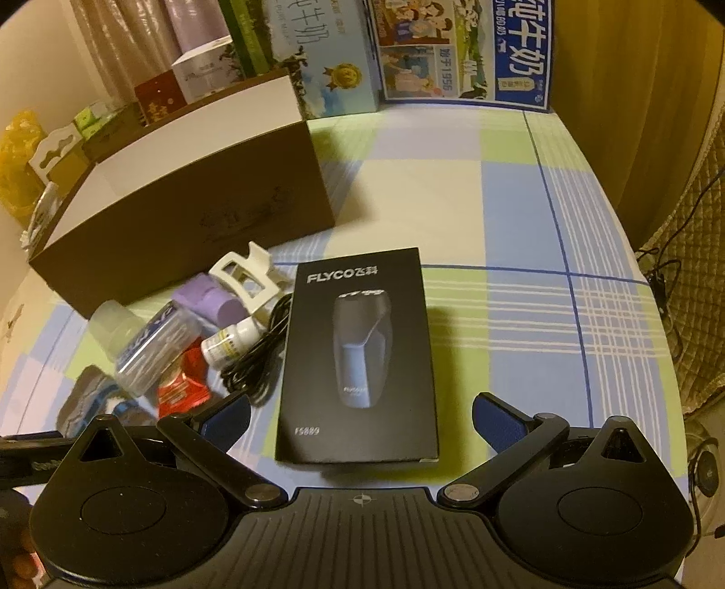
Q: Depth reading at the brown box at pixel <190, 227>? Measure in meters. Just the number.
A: 0.278
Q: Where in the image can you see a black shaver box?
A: <358, 358>
